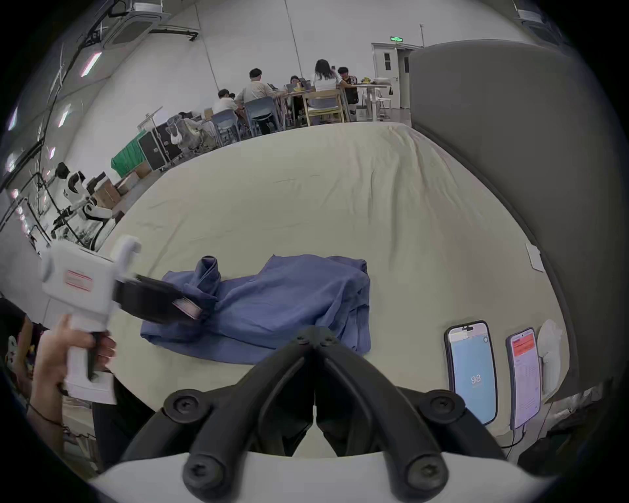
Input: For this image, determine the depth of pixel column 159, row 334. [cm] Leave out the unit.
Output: 23.4
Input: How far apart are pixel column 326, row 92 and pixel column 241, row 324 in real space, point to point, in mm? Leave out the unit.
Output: 2859
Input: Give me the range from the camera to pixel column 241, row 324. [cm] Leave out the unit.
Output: 23.3
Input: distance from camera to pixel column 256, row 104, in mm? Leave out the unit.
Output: 2174
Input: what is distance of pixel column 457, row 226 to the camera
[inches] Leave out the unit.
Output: 12.9
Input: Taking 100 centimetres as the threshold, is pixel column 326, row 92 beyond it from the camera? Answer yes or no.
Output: yes
